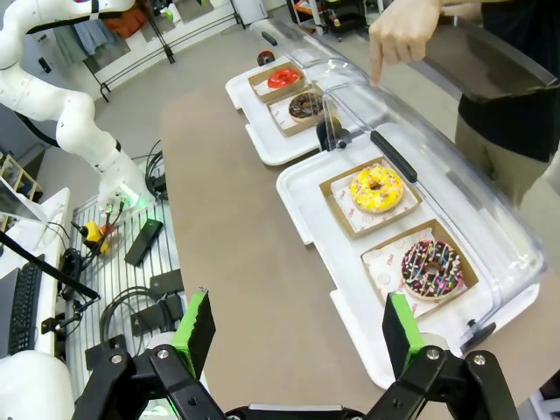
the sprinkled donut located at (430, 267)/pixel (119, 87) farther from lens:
Pixel (119, 87)
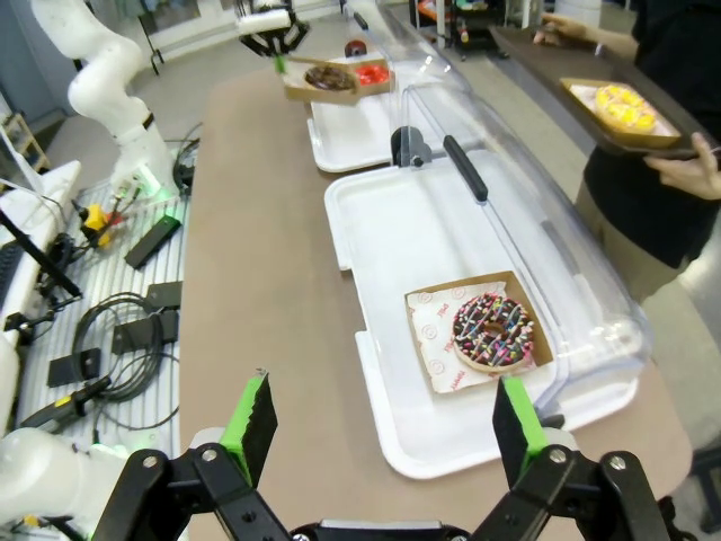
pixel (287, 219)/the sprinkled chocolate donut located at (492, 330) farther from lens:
Pixel (287, 219)
